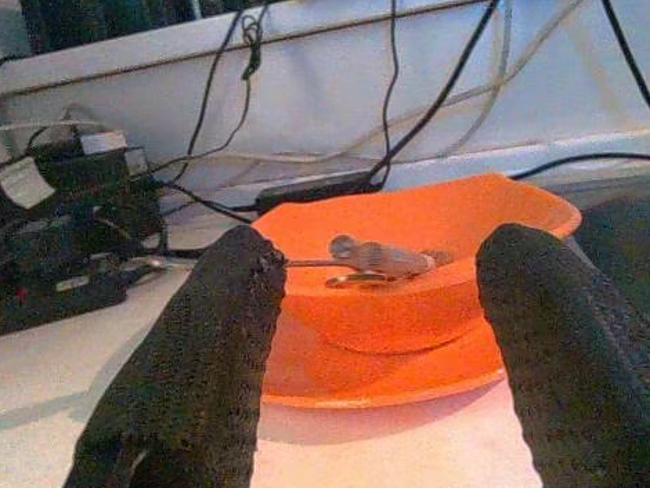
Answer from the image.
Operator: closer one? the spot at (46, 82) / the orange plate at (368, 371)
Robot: orange plate at (368, 371)
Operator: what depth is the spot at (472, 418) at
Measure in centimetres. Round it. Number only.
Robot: 23
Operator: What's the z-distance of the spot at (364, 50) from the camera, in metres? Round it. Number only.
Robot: 0.61
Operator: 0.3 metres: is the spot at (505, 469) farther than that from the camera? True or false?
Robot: false
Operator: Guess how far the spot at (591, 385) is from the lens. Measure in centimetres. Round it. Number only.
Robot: 7
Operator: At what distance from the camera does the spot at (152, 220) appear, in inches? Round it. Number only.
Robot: 25
